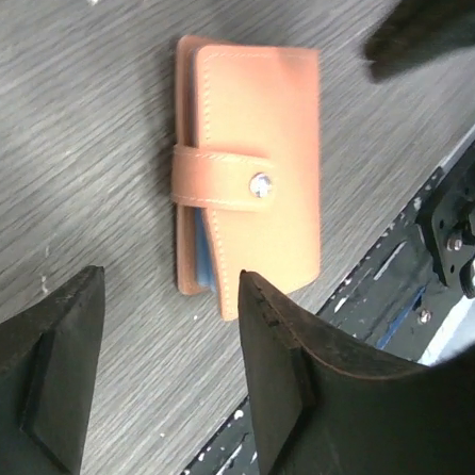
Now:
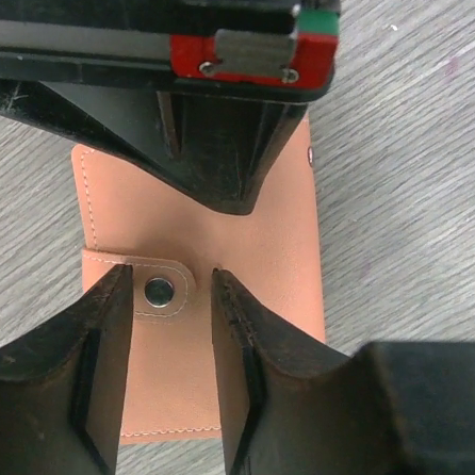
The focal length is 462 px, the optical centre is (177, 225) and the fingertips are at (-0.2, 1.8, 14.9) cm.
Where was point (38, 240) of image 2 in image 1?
[102, 145]
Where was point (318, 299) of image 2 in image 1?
[318, 192]
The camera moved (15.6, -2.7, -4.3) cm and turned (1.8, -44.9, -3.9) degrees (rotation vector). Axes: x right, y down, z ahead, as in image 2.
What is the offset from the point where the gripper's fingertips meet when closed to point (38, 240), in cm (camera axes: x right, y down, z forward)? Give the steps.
Match in image 1: (102, 145)
Lens distortion: small
Corrected for the turn = (102, 145) rotated by (-1.8, 44.9, 3.9) degrees = (515, 154)
Disparity in x = 515 − 38 = 477 px
Pixels from centre = 515 − 177 = 338 px
Depth = (focal length × move right − pixels from centre × move ahead) ÷ disparity = (462 × 15.6 − 338 × (-4.3)) ÷ 477 = (7207.2 − (-1453.4)) ÷ 477 = 8660.6 ÷ 477 = 18.2 cm
Right of the camera = (x − centre x) × depth ÷ focal length = (38 − 177) × 18.2 ÷ 462 = -5.5 cm
Down from the camera = (y − centre y) × depth ÷ focal length = (240 − 225) × 18.2 ÷ 462 = 0.6 cm
From the fingertips = (right, down, depth) − fingertips = (-5.5, 0.6, 18.2) − (-0.2, 1.8, 14.9) = (-5.3, -1.2, 3.3) cm
Between the fingers? no
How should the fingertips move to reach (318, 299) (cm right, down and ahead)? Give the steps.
Match in image 1: (318, 192)
Lens distortion: small
Corrected for the turn = (318, 192) rotated by (-1.8, 44.9, 3.9) degrees = (1044, 223)
Disparity in x = 1044 − 318 = 726 px
Pixels from centre = 1044 − 177 = 867 px
Depth = (focal length × move right − pixels from centre × move ahead) ÷ disparity = (462 × 15.6 − 867 × (-4.3)) ÷ 726 = (7207.2 − (-3728.1)) ÷ 726 = 10935.3 ÷ 726 = 15.1 cm
Right of the camera = (x − centre x) × depth ÷ focal length = (318 − 177) × 15.1 ÷ 462 = 4.6 cm
Down from the camera = (y − centre y) × depth ÷ focal length = (299 − 225) × 15.1 ÷ 462 = 2.4 cm
From the fingertips = (right, down, depth) − fingertips = (4.6, 2.4, 15.1) − (-0.2, 1.8, 14.9) = (4.8, 0.6, 0.2) cm
Between the fingers? maybe
